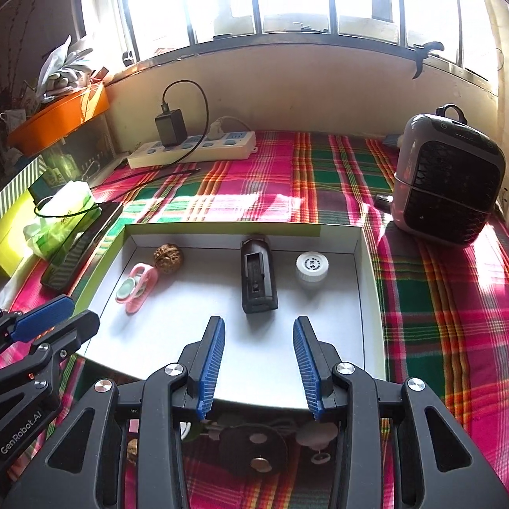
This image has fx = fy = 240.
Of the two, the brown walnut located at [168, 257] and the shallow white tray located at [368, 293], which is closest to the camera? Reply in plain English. Out of the brown walnut located at [168, 257] and the shallow white tray located at [368, 293], closest to the camera is the shallow white tray.
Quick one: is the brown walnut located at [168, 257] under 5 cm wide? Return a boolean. True
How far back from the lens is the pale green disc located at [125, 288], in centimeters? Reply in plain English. The distance from the camera to the pale green disc located at [125, 288] is 18.8 cm.
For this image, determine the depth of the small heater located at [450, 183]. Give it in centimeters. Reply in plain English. The small heater located at [450, 183] lies at roughly 15.7 cm from the camera.
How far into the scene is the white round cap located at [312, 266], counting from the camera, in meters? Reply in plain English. The white round cap located at [312, 266] appears at a camera distance of 0.188 m.
